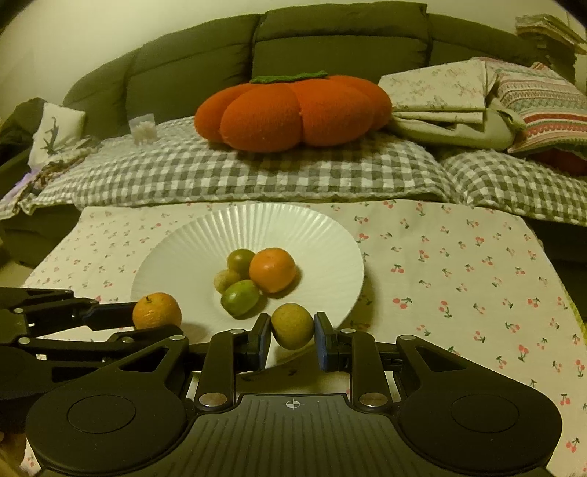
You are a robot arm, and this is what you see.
Question: What is the true 3D distance from the green lime-like fruit at 240,297 to the dark green sofa at 330,40 in millimetres?
Answer: 846 millimetres

Question: Range to the white ribbed plate at 206,257 in millimetres?
Answer: 282 millimetres

Question: For the grey checked quilt at 257,176 and the cherry-print cloth at 440,264, whose distance to the camera is larger?
Answer: the grey checked quilt

Question: The green lime-like fruit at 240,297 vs the dark green sofa at 330,40, which is nearer the lens?
Answer: the green lime-like fruit

Question: Out of the orange mandarin at 272,270 and the small yellow-brown fruit at 292,326, which one is the farther away?
Answer: the orange mandarin

Question: Give your best guess for how wide the green lime-like fruit at 240,297 is. Use millimetres.
Answer: 33 millimetres

Question: Confirm or deny: the orange mandarin at 272,270 is wider than 90 millimetres.
Answer: no

